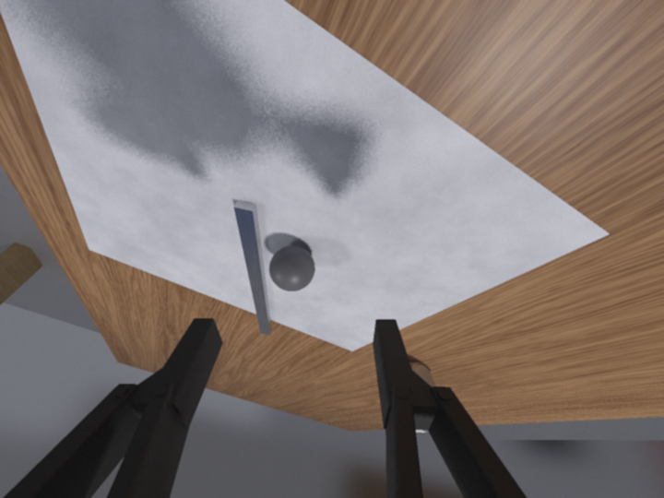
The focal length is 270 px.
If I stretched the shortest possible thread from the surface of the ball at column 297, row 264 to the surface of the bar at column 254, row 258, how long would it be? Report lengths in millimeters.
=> 17 millimetres
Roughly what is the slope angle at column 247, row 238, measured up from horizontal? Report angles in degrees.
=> 0 degrees
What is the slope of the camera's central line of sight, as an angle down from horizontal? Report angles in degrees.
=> 40 degrees
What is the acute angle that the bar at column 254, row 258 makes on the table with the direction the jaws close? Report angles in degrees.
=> 82 degrees
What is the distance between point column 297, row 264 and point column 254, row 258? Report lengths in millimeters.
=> 61 millimetres
